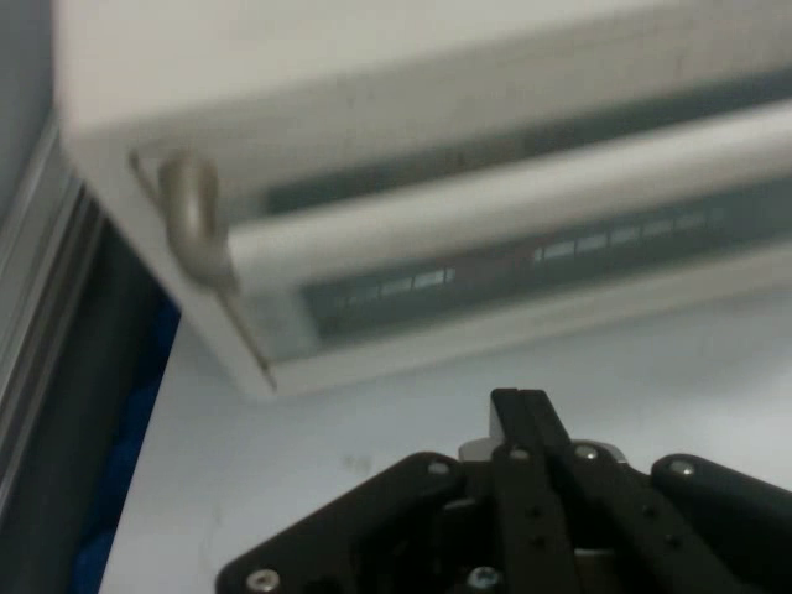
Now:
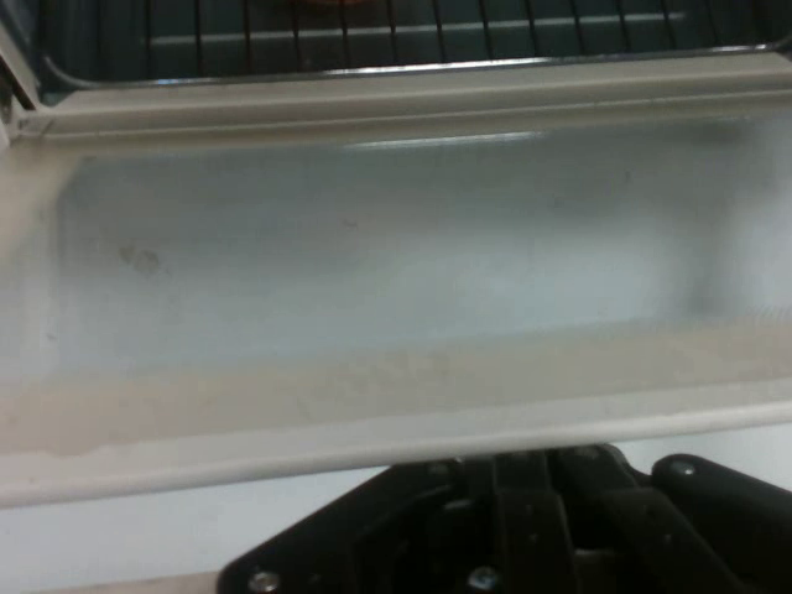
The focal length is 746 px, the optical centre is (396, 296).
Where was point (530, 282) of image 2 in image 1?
[650, 434]
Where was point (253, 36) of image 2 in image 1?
[415, 280]
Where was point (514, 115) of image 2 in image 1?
[614, 309]
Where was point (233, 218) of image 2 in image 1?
[421, 414]
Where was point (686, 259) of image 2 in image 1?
[765, 399]
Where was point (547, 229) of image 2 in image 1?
[655, 390]
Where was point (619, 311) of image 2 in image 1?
[722, 448]
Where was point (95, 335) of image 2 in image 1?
hidden
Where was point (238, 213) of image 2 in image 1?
[424, 410]
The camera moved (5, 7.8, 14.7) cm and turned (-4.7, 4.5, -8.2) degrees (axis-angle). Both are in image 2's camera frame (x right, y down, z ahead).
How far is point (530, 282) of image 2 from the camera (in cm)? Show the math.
In image 1: (650, 434)
Lens distortion: small
Without the rotation = (650, 434) rotated by (4.7, -4.5, 8.2) degrees = (566, 399)
Shift in y = 399 - 282 = 117 px
Pixels from centre = 399 - 296 = 103 px
Depth = (focal length × move down - pixels from centre × move ahead) / shift = (746 × 7.8 - 103 × 14.7) / 117 = (5818.8 - 1514.1) / 117 = 4304.7 / 117 = 36.8 cm
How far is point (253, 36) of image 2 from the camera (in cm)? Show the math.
In image 1: (415, 280)
Lens distortion: small
Without the rotation = (415, 280) rotated by (4.7, -4.5, 8.2) degrees = (363, 217)
Shift in y = 217 - 36 = 181 px
Pixels from centre = 217 - 296 = -79 px
Depth = (focal length × move down - pixels from centre × move ahead) / shift = (746 × 7.8 - (-79) × 14.7) / 181 = (5818.8 - (-1161.3)) / 181 = 6980.1 / 181 = 38.6 cm
